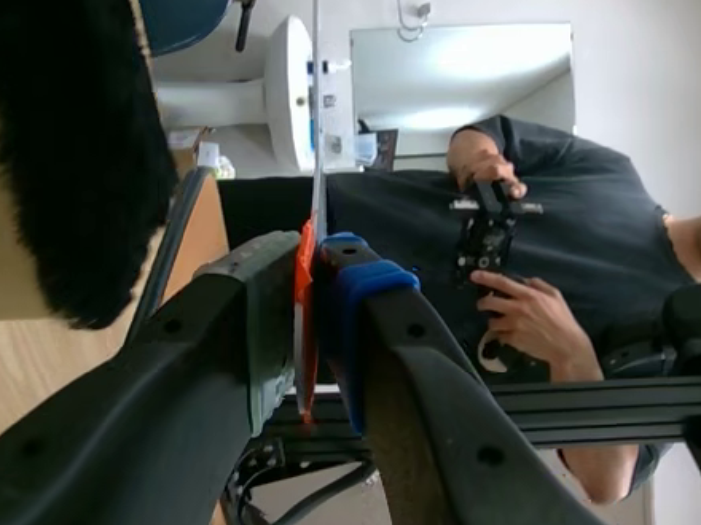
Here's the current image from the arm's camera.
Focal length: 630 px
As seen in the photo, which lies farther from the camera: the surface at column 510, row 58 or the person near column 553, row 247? surface at column 510, row 58
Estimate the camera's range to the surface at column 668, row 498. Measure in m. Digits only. 2.54
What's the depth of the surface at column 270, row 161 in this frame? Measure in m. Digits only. 2.31
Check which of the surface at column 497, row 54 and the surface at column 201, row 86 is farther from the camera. surface at column 497, row 54
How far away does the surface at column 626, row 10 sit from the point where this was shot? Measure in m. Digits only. 2.46
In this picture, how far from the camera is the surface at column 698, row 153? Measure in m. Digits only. 2.46
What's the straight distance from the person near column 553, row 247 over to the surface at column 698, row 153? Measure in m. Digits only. 1.90
